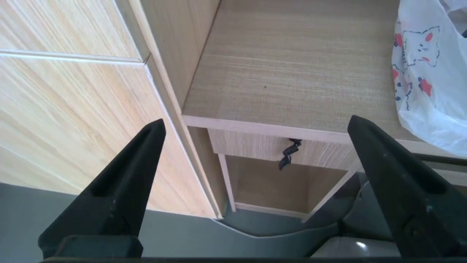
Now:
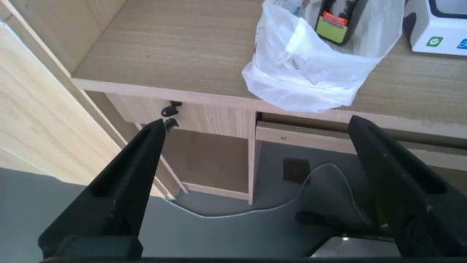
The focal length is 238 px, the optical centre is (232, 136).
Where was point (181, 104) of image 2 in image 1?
[299, 141]
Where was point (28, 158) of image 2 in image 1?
[75, 184]
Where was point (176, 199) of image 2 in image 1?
[223, 219]
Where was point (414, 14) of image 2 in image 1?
out of view
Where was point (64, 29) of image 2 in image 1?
[180, 60]
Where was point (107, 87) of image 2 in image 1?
[225, 125]
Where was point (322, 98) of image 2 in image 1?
out of view
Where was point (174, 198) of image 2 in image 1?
[222, 217]
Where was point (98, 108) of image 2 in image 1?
[192, 142]
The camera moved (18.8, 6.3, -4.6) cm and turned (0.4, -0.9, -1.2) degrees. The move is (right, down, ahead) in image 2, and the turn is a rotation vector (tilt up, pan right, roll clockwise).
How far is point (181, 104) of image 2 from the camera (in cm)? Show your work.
Match in image 1: (299, 141)
Lens distortion: small
Corrected for the turn = (299, 141) rotated by (-0.4, 0.9, 1.2) degrees = (303, 144)
Disparity in x = 303 - 181 = 122 px
Pixels from centre = 303 - 232 = 71 px
Depth = (focal length * move right - pixels from centre * move ahead) / disparity = (238 * 18.8 - 71 * (-4.6)) / 122 = (4474.4 - (-326.6)) / 122 = 4801 / 122 = 39.4 cm
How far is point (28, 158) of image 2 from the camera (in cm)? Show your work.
Match in image 1: (75, 184)
Lens distortion: small
Corrected for the turn = (75, 184) rotated by (-0.4, 0.9, 1.2) degrees = (79, 182)
Disparity in x = 79 - 28 = 51 px
Pixels from centre = 79 - 232 = -153 px
Depth = (focal length * move right - pixels from centre * move ahead) / disparity = (238 * 18.8 - (-153) * (-4.6)) / 51 = (4474.4 - 703.8) / 51 = 3770.6 / 51 = 73.9 cm
